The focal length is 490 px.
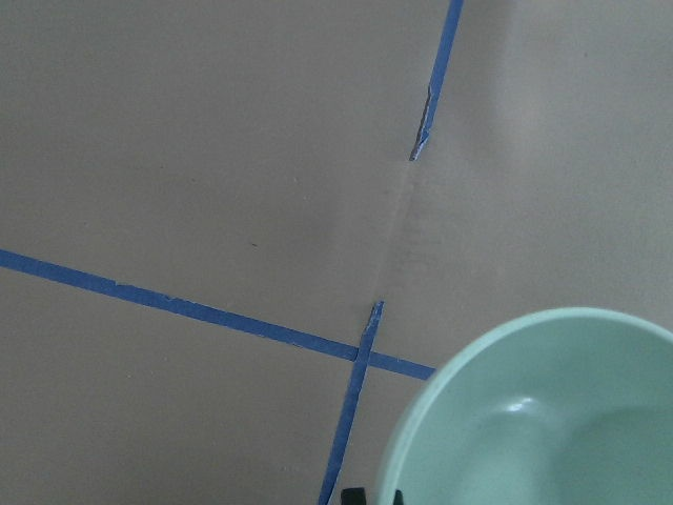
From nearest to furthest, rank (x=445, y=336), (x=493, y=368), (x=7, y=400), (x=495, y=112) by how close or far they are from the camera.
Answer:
(x=493, y=368), (x=7, y=400), (x=445, y=336), (x=495, y=112)

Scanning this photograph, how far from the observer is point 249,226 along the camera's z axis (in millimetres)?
328

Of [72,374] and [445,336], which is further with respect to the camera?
[445,336]

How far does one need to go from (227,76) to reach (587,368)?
27.7cm

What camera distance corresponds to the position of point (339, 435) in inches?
13.02

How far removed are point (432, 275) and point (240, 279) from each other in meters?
0.138

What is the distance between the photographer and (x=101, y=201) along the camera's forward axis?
0.307 m

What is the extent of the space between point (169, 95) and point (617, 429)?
31.0 cm

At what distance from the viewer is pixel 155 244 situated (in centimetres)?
31.3

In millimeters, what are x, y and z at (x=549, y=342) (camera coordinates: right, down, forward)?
(82, 34, 190)

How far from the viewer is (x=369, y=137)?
1.158 feet

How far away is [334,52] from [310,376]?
229 mm

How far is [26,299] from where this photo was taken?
0.293 meters

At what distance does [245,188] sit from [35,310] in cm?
14.7

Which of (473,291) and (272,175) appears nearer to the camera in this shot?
(272,175)

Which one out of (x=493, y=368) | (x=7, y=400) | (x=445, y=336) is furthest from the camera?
(x=445, y=336)

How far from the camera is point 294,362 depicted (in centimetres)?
32.8

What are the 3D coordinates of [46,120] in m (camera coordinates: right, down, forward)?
(-0.180, -0.084, 0.302)

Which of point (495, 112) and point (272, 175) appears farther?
point (495, 112)

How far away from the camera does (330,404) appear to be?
0.331m

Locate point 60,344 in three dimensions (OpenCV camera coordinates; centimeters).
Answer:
(-16.7, 5.4, 29.5)

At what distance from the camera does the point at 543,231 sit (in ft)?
1.252

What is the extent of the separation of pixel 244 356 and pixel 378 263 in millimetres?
111
